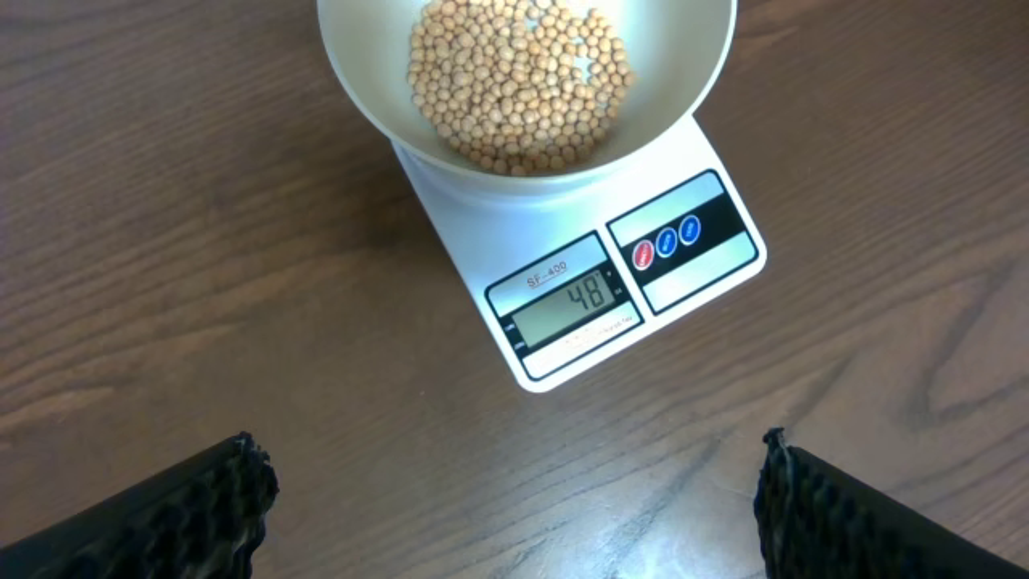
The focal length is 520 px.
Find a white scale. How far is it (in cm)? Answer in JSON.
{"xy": [590, 264], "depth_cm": 27.3}
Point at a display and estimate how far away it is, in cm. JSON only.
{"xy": [584, 298], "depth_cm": 27.2}
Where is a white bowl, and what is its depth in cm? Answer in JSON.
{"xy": [672, 31], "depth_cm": 23.9}
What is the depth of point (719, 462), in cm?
27.5
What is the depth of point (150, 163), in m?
0.302
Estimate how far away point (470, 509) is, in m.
0.272
